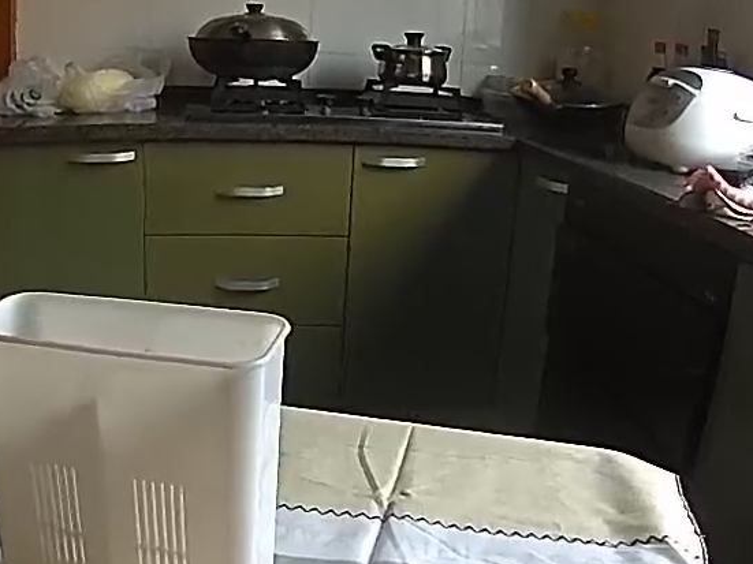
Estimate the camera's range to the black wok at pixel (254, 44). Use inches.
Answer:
73.9 inches
